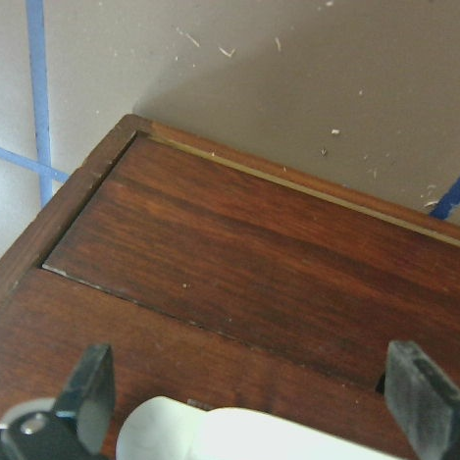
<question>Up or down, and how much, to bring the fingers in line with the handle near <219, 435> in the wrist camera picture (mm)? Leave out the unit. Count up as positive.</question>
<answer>-28</answer>
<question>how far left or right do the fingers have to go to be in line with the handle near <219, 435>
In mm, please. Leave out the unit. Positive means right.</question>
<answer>-10</answer>
